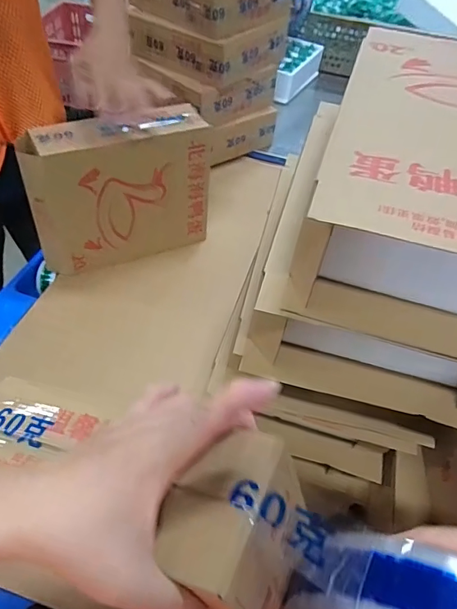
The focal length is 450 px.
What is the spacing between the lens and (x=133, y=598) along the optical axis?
186 millimetres

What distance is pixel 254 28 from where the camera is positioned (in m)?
1.038

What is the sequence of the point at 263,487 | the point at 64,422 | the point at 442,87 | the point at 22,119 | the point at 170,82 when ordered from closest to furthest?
1. the point at 263,487
2. the point at 64,422
3. the point at 442,87
4. the point at 22,119
5. the point at 170,82

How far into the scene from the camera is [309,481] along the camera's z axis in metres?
0.570

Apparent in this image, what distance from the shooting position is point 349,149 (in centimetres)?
35.6

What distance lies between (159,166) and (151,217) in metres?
0.102

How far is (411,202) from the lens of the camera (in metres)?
0.312

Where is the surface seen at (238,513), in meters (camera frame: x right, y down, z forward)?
(0.005, 0.105, 0.217)

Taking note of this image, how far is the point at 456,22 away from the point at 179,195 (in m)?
1.341

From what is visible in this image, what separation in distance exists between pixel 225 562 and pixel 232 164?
1.145 meters

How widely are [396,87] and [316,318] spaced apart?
235 mm

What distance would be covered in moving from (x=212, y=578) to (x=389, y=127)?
35.3 cm

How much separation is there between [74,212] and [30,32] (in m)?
0.327

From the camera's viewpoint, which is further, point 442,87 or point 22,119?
point 22,119

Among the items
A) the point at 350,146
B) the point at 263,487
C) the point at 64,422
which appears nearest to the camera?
the point at 263,487

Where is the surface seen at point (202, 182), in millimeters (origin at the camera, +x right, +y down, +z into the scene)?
(-51, -234, 892)

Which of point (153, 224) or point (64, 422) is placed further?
point (153, 224)

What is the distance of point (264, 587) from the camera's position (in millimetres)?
236

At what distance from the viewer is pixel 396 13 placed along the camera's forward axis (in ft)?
5.564

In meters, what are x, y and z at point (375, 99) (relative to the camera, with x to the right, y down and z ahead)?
(0.127, -0.177, 0.415)

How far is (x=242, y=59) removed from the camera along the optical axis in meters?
1.052

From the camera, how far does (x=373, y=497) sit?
54.6 cm

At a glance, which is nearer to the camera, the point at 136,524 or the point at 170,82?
the point at 136,524
